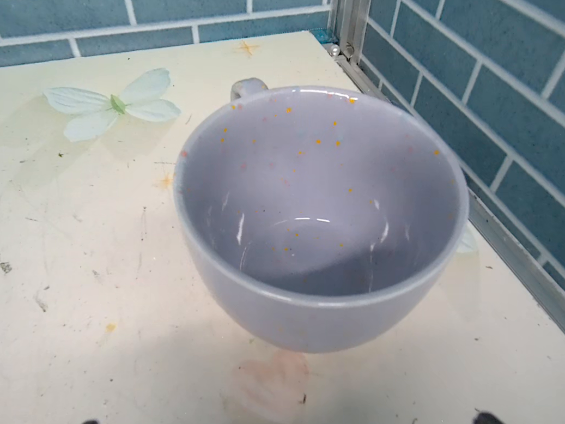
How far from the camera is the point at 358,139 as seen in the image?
187 mm

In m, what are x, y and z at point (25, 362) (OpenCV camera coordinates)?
(-0.122, 0.067, 0.173)

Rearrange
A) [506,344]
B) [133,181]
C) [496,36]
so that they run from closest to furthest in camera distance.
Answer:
[506,344]
[133,181]
[496,36]

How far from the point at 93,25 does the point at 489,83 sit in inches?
14.78

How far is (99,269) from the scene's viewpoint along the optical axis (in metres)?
0.208

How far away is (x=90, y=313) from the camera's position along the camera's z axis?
7.48 inches

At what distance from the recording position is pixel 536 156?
0.264m

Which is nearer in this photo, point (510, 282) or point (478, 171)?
point (510, 282)

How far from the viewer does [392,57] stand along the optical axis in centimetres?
40.4

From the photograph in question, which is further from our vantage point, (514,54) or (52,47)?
(52,47)

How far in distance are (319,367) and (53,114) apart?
0.281 metres

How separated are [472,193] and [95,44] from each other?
1.316ft

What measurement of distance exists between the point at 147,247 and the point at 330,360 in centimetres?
12.1

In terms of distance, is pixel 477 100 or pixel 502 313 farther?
pixel 477 100

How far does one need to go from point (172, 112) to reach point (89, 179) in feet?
0.294

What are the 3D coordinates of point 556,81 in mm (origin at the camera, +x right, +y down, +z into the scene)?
(177, -78, 241)

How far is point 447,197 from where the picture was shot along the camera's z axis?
0.149m

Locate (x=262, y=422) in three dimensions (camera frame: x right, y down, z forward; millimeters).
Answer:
(-9, 87, 160)

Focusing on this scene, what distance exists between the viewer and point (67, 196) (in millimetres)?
244

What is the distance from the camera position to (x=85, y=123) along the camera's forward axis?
296 millimetres

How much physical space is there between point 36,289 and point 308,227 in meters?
0.153

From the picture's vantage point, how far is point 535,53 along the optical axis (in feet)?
0.823

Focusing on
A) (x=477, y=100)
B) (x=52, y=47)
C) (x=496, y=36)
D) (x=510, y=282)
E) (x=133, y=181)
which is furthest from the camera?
(x=52, y=47)
